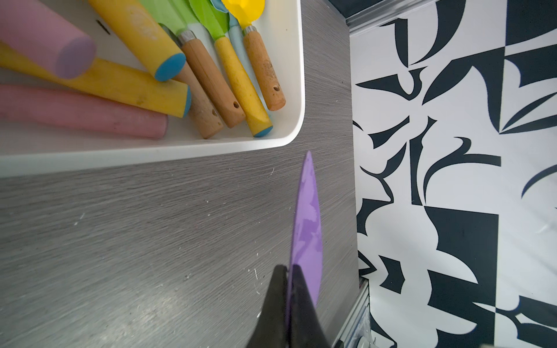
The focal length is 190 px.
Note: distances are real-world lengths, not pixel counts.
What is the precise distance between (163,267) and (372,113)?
1.938ft

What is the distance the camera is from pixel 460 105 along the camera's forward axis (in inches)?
17.57

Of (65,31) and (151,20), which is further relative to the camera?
(151,20)

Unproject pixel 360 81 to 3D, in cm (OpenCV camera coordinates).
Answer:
(22.9, -24.3, 58.7)

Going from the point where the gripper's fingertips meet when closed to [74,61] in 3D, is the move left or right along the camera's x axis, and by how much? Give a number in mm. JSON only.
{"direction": "left", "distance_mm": 105}

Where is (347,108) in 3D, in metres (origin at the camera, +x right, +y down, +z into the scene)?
(0.170, -0.149, 0.523)

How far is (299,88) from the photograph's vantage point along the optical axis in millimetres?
224

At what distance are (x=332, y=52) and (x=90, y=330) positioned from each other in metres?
0.539

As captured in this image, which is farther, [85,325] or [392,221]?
[392,221]

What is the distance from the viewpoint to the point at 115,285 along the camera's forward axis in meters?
0.156

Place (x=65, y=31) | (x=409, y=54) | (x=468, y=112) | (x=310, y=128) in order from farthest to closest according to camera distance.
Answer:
1. (x=409, y=54)
2. (x=468, y=112)
3. (x=310, y=128)
4. (x=65, y=31)

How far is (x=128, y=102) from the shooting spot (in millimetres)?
130

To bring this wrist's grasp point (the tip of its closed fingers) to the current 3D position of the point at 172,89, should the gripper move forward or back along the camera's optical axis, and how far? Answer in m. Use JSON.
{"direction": "forward", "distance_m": 0.044}

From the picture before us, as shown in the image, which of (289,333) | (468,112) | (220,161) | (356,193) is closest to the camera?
(289,333)

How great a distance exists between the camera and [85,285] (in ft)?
0.470

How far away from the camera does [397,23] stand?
0.509 m

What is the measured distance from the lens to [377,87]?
0.556m

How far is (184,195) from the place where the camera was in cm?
19.8

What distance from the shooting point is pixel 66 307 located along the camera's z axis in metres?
0.136

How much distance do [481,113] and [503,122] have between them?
0.040 meters

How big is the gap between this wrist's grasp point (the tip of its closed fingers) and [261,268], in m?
0.210

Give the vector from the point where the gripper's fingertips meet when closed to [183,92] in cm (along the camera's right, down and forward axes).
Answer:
(-7.4, -10.2, 4.8)

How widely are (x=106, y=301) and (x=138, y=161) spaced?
12.5cm

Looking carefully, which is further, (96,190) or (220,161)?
(220,161)

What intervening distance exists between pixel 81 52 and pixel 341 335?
2.102 feet

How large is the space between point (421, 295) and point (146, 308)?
2.193 feet

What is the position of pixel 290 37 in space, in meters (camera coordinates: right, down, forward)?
(0.007, -0.141, 0.224)
